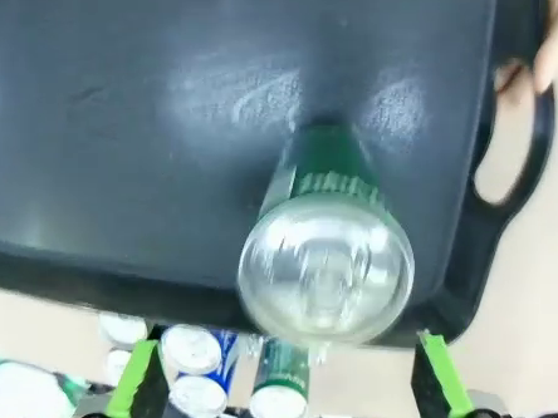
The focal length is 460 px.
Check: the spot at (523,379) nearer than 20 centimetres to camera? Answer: Nope
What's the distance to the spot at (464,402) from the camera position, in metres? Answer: Approx. 0.10 metres
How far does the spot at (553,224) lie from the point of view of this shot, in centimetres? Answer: Approx. 44 centimetres
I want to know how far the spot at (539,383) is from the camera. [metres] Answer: Approx. 0.52 metres
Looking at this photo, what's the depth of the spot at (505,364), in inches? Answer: Approx. 20 inches
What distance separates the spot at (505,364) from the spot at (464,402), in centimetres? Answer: Approx. 50 centimetres
